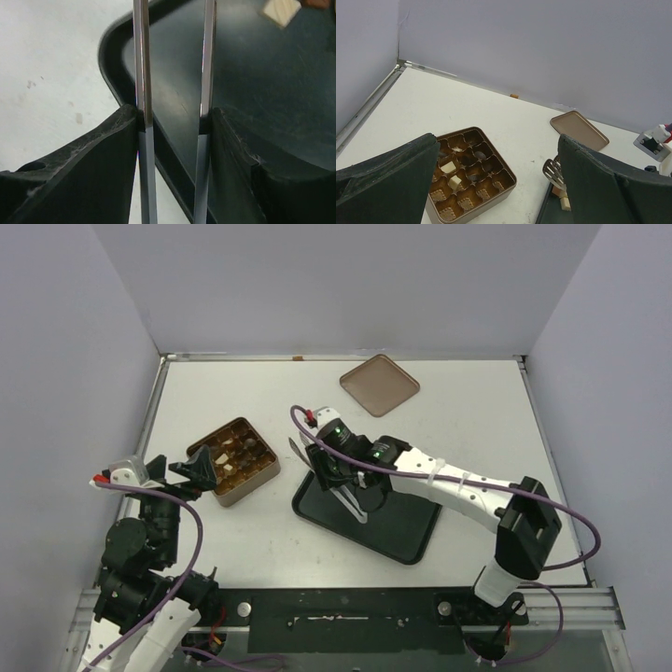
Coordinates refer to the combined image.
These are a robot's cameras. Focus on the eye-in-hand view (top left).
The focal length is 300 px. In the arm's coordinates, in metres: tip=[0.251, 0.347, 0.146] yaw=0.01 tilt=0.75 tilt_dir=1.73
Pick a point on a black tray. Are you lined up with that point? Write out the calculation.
Black tray: pixel (302, 90)
Where the gripper would land, going straight down: (195, 75)
Error right in the picture ~ 0.099 m
Error up in the picture ~ -0.012 m
Picture right, in the arm's axes = (cos(yaw), sin(yaw)) = (cos(0.01), sin(0.01)) = (1.000, 0.010)
Picture up, in the arm's axes = (-sin(yaw), cos(yaw)) = (-0.010, 1.000)
Move = error right * picture right + error up * picture up = 0.099 * (1.000, 0.010) + (-0.012) * (-0.010, 1.000) = (0.099, -0.011) m
Goal = tip + move = (0.251, 0.347) + (0.099, -0.011) = (0.350, 0.336) m
Distance to move = sqrt(0.099**2 + (-0.011)**2) = 0.100 m
Lined up (within 0.02 m)? 0.100 >= 0.02, so no
